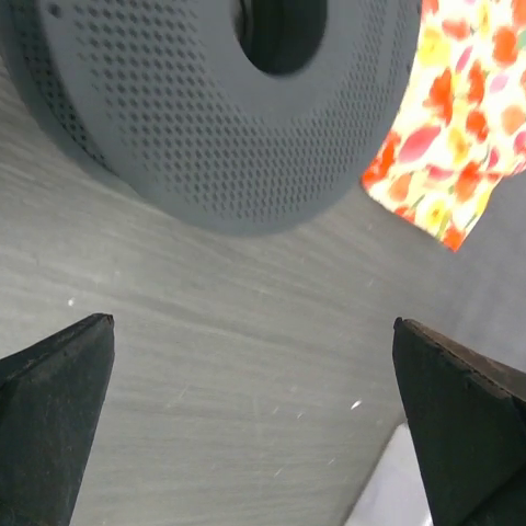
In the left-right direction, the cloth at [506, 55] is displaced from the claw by 213 mm right.
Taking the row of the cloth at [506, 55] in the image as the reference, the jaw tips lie below it.
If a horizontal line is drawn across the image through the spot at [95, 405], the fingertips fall above it.
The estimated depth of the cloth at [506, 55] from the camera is 400 mm.
